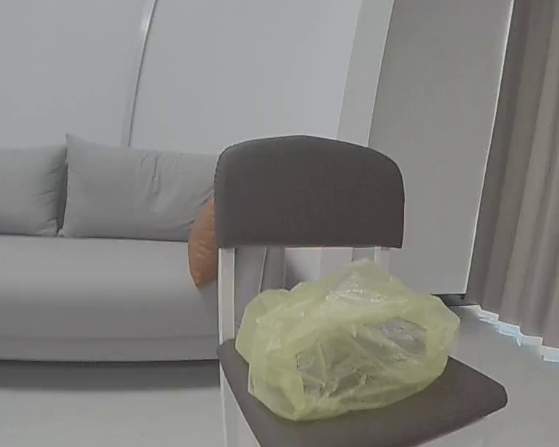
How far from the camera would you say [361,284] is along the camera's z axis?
471 millimetres

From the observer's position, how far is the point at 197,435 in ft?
3.345

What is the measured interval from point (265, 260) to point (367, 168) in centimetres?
57.4

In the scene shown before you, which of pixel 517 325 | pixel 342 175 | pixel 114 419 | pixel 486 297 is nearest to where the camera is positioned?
pixel 342 175

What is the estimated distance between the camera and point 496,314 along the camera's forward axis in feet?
6.479

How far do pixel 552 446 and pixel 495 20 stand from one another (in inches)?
97.03

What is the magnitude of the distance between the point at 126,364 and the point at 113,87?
1252 millimetres

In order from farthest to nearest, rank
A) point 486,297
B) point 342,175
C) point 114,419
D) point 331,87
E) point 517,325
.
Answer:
point 486,297, point 517,325, point 331,87, point 114,419, point 342,175

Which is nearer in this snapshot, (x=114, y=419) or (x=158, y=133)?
(x=114, y=419)

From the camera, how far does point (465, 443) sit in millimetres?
460

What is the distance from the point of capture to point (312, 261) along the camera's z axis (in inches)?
54.45

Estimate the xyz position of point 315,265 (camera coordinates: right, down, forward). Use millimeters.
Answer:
(124, 150, 1355)

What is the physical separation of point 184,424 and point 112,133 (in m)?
1.399

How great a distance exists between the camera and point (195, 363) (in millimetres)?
1460

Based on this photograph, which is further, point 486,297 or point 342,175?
point 486,297

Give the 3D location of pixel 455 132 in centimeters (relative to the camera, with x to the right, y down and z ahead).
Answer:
(102.7, -58.7, 209.5)

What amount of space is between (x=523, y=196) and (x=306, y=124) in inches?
49.93

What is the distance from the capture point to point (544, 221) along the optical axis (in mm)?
1627

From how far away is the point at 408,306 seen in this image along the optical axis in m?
0.466

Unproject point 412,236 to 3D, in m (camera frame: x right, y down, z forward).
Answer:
(0.770, 0.072, 2.127)

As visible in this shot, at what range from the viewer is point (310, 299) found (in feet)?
1.550

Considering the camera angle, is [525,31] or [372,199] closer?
[372,199]

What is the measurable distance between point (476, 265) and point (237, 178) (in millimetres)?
2033
